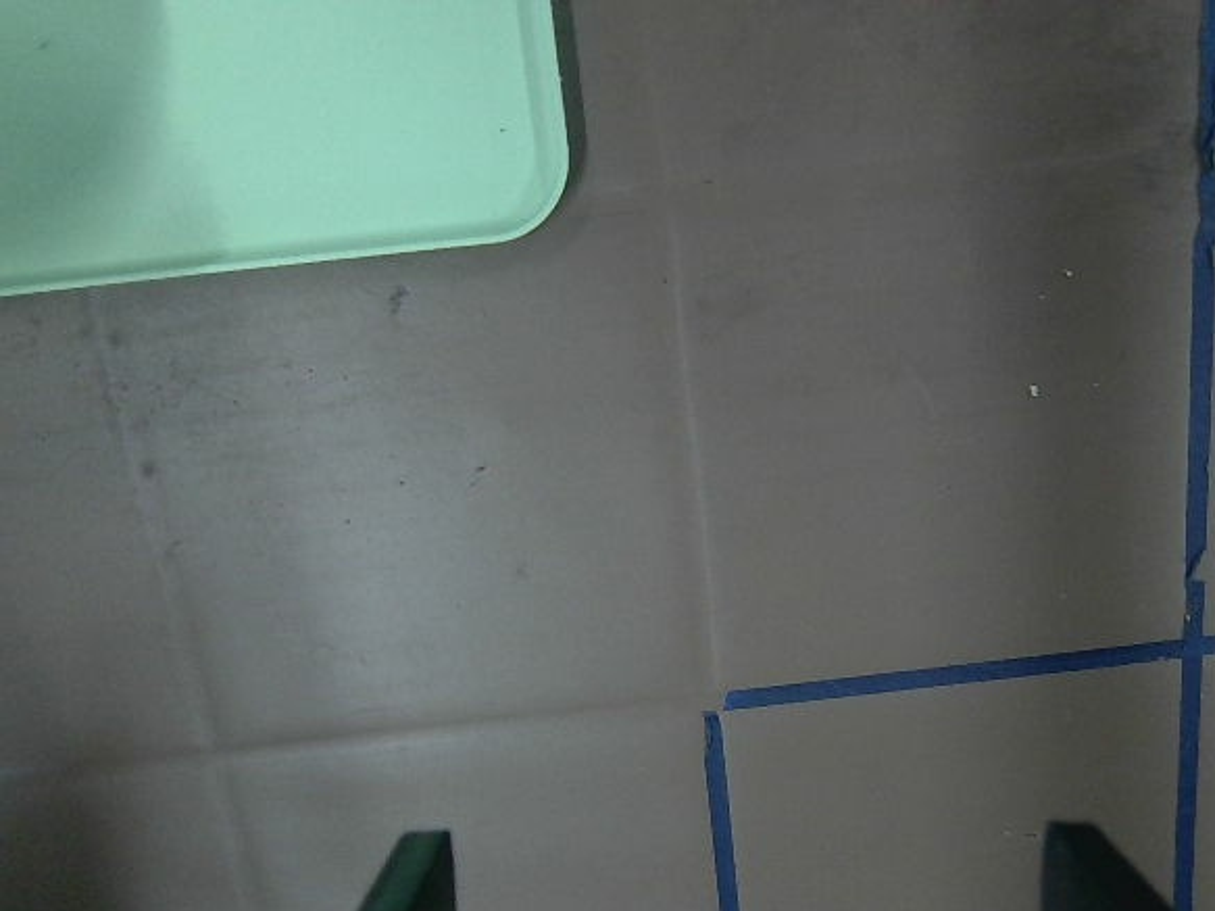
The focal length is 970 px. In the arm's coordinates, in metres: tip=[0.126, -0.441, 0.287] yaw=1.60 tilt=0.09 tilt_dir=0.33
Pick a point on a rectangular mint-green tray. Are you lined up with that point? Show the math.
Rectangular mint-green tray: pixel (188, 136)
Going straight down, the gripper lands at: (685, 510)
Error right in the picture: about -0.199 m
Error up in the picture: about 0.165 m
Picture right, in the arm's axes = (cos(yaw), sin(yaw)) = (cos(1.60), sin(1.60)) = (-0.029, 1.000)
Picture up, in the arm's axes = (-sin(yaw), cos(yaw)) = (-1.000, -0.029)
Move = error right * picture right + error up * picture up = -0.199 * (-0.029, 1.000) + 0.165 * (-1.000, -0.029) = (-0.159, -0.204) m
New position = tip + move = (0.126, -0.441) + (-0.159, -0.204) = (-0.033, -0.645) m
Distance to move = sqrt((-0.159)^2 + (-0.204)^2) = 0.259 m
Lined up (within 0.02 m)? 0.259 >= 0.02, so no
